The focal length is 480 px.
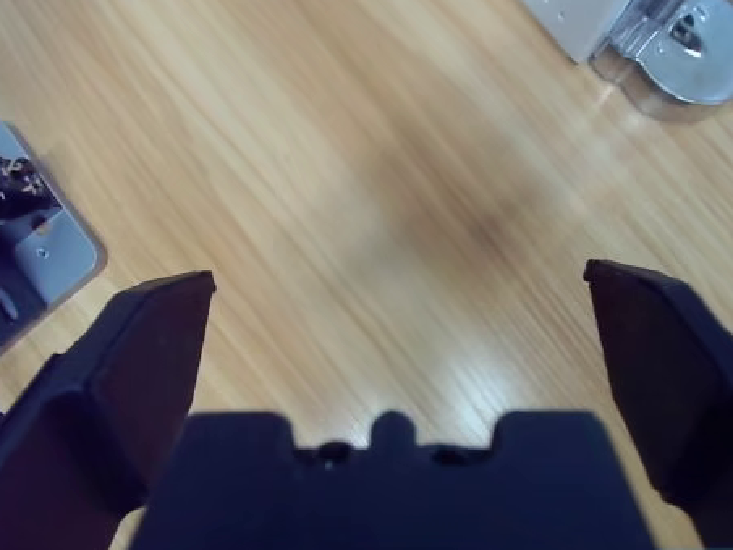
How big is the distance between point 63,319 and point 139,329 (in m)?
0.230

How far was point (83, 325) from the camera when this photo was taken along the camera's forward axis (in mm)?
281

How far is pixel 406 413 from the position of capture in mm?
258

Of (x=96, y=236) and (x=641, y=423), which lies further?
(x=96, y=236)

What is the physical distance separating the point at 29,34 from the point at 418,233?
26.0 centimetres

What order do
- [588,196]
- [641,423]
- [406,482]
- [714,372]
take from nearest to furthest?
[406,482], [714,372], [641,423], [588,196]

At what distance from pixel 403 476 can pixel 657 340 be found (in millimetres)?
68

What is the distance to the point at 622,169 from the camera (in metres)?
0.255

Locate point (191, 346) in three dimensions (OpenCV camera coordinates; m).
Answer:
(-0.042, 0.018, 0.118)

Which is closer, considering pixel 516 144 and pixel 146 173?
pixel 516 144

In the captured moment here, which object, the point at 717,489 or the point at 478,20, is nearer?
the point at 717,489

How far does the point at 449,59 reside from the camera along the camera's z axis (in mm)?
270

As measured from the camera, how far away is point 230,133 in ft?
0.922

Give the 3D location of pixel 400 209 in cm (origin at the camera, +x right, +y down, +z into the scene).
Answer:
(1.9, -3.6, 26.7)

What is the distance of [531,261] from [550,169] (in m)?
0.051

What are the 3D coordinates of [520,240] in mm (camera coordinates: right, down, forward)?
(84, -19, 259)

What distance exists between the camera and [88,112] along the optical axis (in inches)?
11.47

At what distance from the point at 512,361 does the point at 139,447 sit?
20.5 cm

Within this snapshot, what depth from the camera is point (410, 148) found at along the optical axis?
0.269 m

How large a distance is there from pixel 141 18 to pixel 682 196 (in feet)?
1.049

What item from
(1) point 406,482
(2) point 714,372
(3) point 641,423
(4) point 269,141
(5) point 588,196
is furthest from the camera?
(4) point 269,141

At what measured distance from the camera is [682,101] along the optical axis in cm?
23.4

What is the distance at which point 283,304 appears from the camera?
27.1 cm
